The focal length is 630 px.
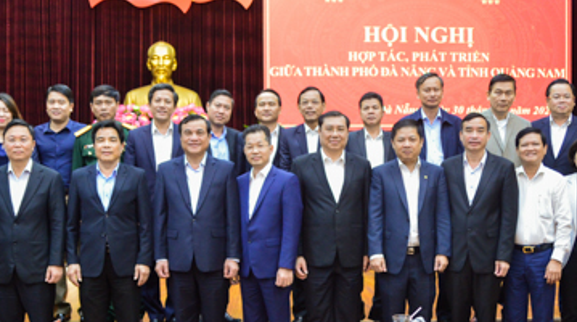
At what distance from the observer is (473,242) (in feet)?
9.94

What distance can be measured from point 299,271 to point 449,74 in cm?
389

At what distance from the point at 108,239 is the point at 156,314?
2.48ft

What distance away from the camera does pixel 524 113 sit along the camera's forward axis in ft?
20.6

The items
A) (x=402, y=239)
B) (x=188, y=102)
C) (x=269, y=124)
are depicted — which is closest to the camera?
(x=402, y=239)

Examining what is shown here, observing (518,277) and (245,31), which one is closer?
(518,277)

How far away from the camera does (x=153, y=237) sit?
3123mm

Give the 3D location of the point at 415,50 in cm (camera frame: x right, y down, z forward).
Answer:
(128, -111, 633)

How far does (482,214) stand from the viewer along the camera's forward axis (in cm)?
303

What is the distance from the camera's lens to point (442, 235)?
3.05m

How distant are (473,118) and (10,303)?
2.40 m

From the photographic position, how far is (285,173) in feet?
9.99

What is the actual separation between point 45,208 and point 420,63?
4.32 meters

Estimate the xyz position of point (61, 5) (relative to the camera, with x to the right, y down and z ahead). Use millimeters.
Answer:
(-2291, -1569, 6429)

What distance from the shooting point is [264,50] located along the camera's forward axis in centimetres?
637

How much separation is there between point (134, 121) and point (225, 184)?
1.41 m

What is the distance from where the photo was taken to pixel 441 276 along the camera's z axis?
3.23m

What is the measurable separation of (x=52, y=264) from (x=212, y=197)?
82 centimetres

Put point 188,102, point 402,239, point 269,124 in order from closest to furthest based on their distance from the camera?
point 402,239 < point 269,124 < point 188,102

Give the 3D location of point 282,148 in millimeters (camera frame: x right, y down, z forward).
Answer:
(-36, -69, 3625)

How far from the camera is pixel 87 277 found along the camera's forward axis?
3.03 metres

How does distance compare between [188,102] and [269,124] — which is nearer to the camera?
[269,124]
